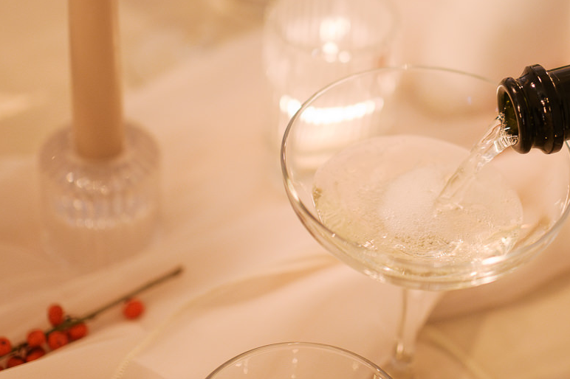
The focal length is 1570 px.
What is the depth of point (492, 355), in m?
0.71
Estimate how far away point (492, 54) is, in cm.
78.0
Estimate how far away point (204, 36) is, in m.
0.85
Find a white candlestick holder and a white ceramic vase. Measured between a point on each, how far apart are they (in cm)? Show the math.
White candlestick holder: pixel (99, 199), depth ≈ 69.6 cm
White ceramic vase: pixel (501, 10), depth ≈ 76.9 cm
Gap in the image plane ≈ 20.0 cm
Depth gap = 76.9 - 69.6 = 7.3 cm
Distance = √(gap in the image plane² + depth gap²) = √(20.0² + 7.3²) = 21.3 cm
